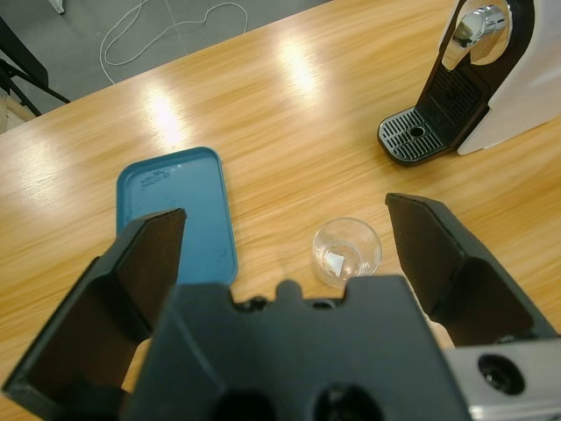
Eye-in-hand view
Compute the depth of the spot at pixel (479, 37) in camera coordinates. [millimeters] 233 millimetres.
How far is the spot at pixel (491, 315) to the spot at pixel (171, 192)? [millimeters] 423 millimetres.
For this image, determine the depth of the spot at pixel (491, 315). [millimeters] 69 millimetres.
